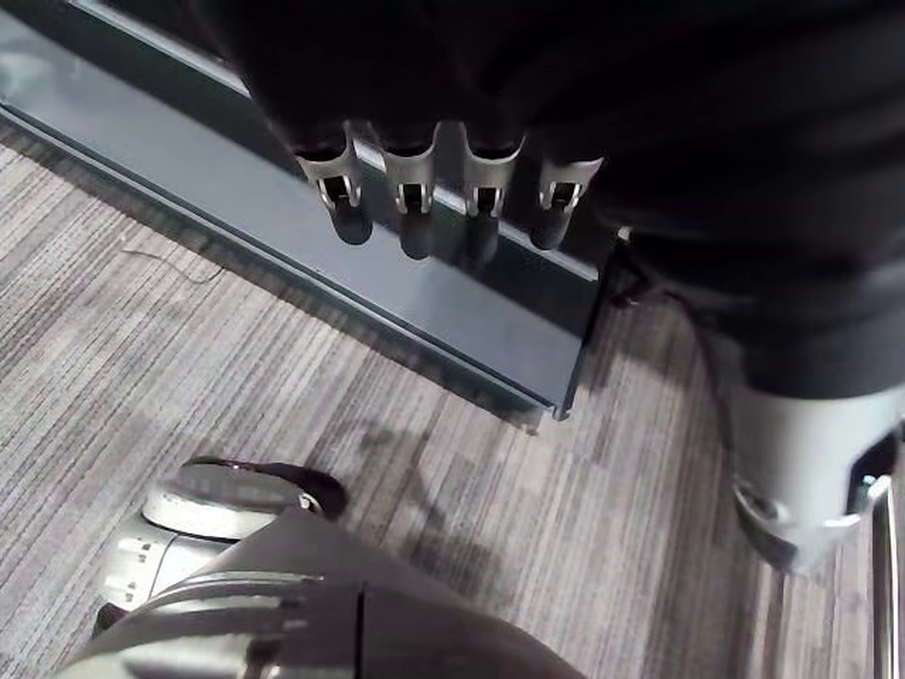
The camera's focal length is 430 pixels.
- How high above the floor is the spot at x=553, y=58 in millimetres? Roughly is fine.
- 556 millimeters
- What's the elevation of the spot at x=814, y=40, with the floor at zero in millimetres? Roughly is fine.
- 573 millimeters
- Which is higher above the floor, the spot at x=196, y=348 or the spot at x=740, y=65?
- the spot at x=740, y=65
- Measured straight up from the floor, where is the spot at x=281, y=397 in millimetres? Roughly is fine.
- 0 millimeters
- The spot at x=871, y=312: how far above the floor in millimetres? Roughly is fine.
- 550 millimeters
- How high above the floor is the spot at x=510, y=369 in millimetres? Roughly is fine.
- 133 millimeters
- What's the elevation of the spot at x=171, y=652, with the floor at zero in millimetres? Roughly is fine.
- 413 millimeters
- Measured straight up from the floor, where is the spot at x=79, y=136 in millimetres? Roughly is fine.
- 139 millimeters
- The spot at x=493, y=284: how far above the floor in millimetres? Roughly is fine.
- 133 millimeters
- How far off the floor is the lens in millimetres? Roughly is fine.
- 595 millimeters
